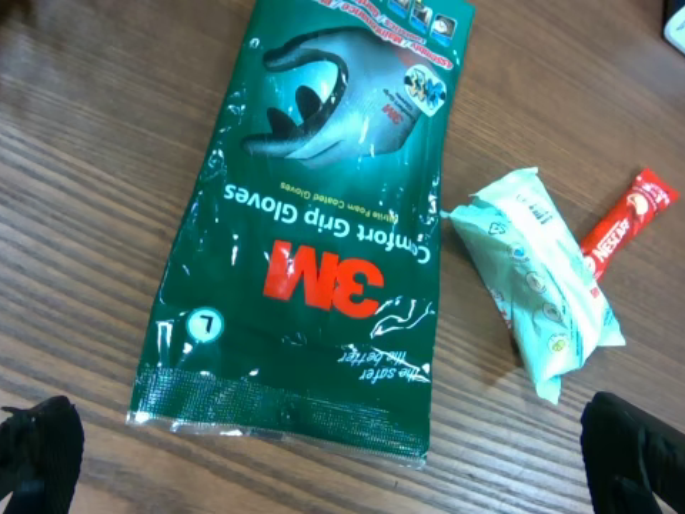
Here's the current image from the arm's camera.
- Suppose a straight sweep across the picture passes the green glove pack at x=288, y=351 and then the pale green packet at x=510, y=226. Does it end on the left or right side?
- Right
- Once the picture is given a quarter turn to the left, is the pale green packet at x=510, y=226 positioned higher or lower than the green glove pack?
- Higher
- If the photo is trimmed a little at a time from the bottom, which of the pale green packet at x=510, y=226 or the green glove pack gets cut off first?
- The green glove pack
- A caption banner slides in from one edge of the photo. From which edge, bottom or top, must it come to cover the pale green packet at x=510, y=226 before the green glove pack?
- Top
